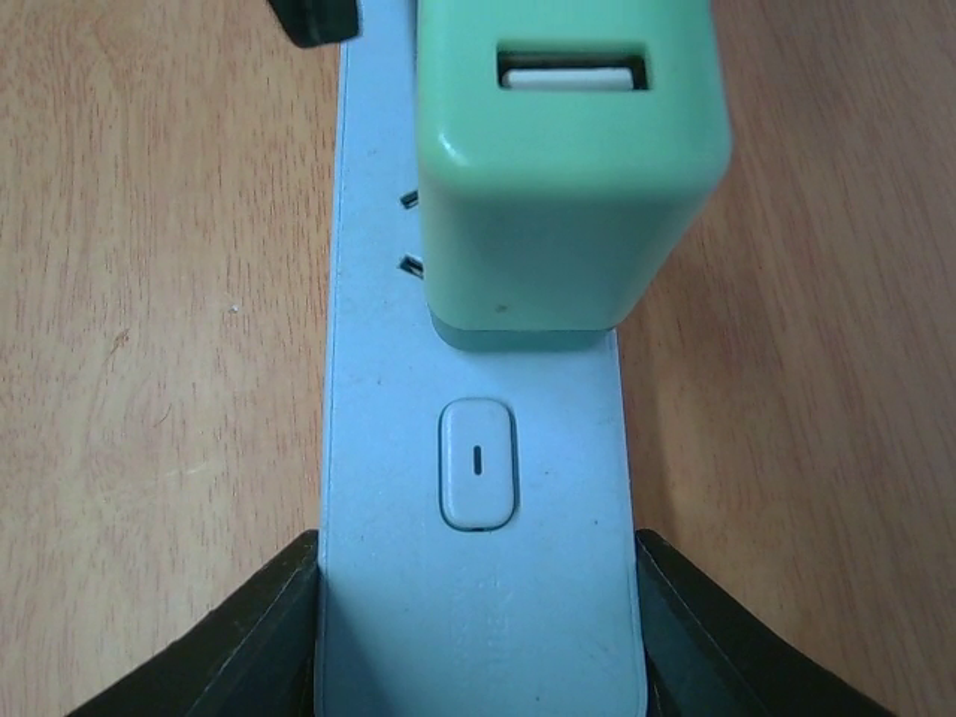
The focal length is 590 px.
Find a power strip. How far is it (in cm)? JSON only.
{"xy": [456, 613], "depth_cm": 7.8}
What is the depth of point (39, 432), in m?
0.110
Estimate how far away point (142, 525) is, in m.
0.106
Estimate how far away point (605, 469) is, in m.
0.083
